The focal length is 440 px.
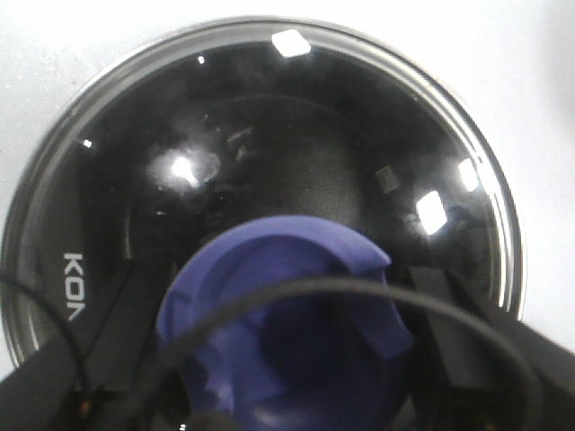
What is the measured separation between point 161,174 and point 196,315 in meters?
0.118

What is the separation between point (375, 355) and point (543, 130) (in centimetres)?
20.2

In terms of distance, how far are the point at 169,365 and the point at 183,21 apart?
17.6 centimetres

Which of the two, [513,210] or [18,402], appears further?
[513,210]

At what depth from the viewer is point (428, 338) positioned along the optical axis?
0.092m

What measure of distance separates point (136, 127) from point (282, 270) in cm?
11.9

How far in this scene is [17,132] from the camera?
213 millimetres

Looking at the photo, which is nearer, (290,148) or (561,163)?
(290,148)

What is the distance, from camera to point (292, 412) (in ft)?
0.329

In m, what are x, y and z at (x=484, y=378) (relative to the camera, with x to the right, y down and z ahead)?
(0.035, 0.032, 0.080)

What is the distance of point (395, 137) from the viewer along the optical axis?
203mm

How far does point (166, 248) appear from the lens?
0.203m

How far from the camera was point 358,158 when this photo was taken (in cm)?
21.2

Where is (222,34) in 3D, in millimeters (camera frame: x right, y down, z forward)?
(-28, -68, 187)

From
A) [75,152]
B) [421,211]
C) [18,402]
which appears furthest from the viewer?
[421,211]

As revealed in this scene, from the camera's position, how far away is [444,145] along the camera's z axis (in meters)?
0.192

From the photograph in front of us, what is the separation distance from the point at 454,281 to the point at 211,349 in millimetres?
58

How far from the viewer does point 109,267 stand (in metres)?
0.198

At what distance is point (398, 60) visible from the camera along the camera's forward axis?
0.190 meters

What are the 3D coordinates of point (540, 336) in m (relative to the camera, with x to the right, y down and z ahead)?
(0.049, 0.027, 0.086)

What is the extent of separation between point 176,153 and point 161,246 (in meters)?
0.043

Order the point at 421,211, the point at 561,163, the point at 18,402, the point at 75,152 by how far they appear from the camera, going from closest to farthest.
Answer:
the point at 18,402 → the point at 75,152 → the point at 421,211 → the point at 561,163

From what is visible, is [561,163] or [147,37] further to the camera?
[561,163]
